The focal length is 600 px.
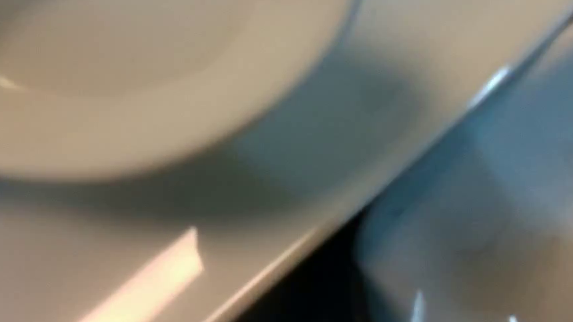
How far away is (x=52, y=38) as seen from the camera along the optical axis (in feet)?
0.323

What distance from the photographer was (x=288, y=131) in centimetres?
10.6

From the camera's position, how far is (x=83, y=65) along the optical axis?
0.098 meters

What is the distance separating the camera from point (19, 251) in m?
0.103

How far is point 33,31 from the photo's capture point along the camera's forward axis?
0.098 meters

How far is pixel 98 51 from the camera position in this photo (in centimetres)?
9.8

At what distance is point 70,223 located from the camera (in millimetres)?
105

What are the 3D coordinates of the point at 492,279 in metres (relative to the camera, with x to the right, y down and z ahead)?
(0.039, 0.022, 0.118)

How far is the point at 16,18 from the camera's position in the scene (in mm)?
98

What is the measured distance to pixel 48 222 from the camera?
0.104 metres
